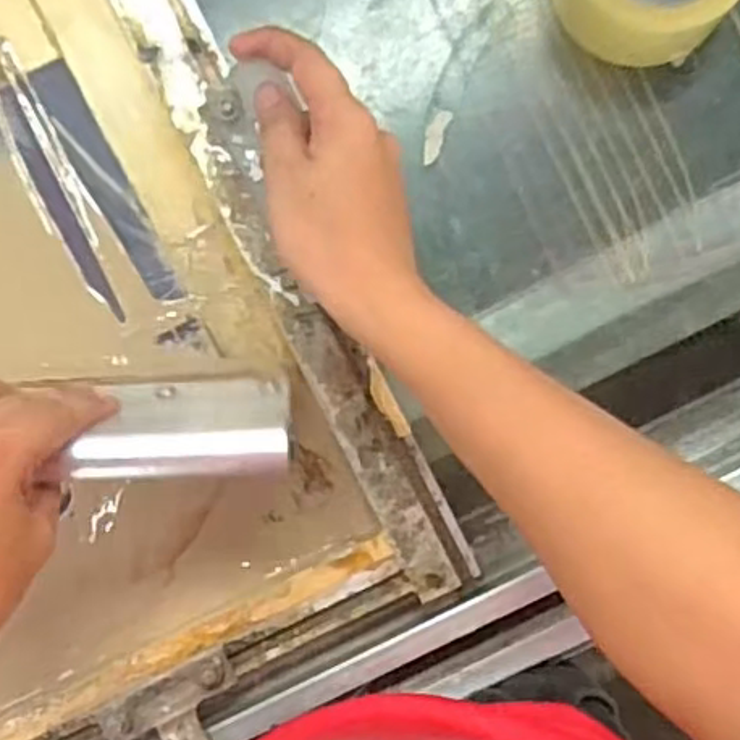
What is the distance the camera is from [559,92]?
0.57 metres

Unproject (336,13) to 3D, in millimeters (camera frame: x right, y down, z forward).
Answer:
(-19, -195, 568)

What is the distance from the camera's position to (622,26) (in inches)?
21.49

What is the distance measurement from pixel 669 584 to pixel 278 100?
0.29m

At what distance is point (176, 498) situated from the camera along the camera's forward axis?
546 millimetres

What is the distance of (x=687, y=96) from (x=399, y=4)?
171 millimetres

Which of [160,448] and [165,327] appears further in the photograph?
[165,327]

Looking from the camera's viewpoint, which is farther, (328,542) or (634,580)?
(328,542)

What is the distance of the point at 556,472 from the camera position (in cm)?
37.9

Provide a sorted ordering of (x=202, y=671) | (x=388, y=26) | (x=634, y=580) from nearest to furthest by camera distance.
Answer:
(x=634, y=580)
(x=202, y=671)
(x=388, y=26)

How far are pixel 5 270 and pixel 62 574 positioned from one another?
17.6 cm

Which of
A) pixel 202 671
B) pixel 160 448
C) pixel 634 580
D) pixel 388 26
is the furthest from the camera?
pixel 388 26

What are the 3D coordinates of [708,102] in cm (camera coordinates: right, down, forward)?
(19.2, -14.8, 57.2)

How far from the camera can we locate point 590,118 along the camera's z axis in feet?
1.88

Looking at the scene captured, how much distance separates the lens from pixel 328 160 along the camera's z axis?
17.19 inches

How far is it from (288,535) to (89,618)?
128mm

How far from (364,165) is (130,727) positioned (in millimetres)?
334

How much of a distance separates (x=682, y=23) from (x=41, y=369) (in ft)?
1.31

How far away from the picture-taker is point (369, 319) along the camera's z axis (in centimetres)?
41.8

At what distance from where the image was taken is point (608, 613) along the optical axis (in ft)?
1.20

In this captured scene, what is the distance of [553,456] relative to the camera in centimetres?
38.0

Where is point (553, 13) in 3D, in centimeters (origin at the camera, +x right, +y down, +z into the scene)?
(10.2, -19.5, 56.9)

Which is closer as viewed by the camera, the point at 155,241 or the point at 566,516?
the point at 566,516
